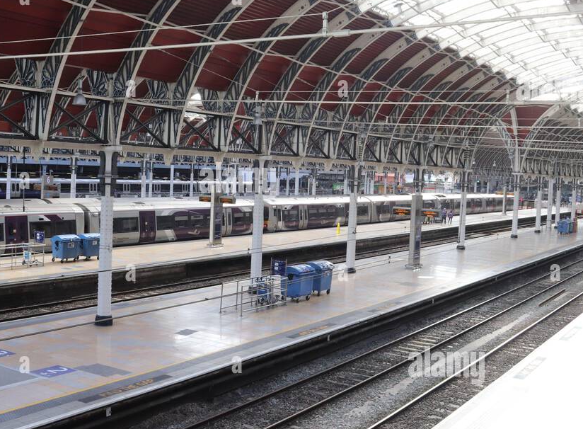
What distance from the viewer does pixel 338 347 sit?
18.3m

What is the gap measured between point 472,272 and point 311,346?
16.3 meters

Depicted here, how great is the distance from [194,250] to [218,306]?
995cm

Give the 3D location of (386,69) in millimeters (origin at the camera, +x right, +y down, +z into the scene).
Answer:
(4083, -6292, 28903)

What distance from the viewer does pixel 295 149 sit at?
87.8ft

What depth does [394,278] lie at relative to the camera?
2818cm

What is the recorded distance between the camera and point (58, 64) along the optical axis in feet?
51.2

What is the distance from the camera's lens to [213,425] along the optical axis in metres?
12.4

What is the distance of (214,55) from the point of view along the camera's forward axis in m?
20.4

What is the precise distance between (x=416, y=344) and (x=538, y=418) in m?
9.33

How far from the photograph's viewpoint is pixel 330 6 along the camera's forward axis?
72.1ft

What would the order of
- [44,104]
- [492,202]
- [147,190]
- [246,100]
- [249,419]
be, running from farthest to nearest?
[492,202], [147,190], [246,100], [44,104], [249,419]

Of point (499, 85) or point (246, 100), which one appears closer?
point (246, 100)

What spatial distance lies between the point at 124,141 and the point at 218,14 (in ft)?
15.4

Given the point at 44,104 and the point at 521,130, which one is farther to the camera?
the point at 521,130

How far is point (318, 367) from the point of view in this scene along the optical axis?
16564 mm

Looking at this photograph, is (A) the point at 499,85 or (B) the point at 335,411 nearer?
(B) the point at 335,411

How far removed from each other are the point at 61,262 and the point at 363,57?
48.0 ft

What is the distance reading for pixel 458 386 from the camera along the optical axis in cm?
1589

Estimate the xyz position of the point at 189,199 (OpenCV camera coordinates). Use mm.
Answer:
(-5664, -839, 36031)

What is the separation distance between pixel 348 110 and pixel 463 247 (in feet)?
52.8

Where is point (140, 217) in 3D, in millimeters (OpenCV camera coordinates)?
(-7379, 158, 31625)

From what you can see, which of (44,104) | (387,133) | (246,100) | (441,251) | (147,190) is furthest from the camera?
(147,190)
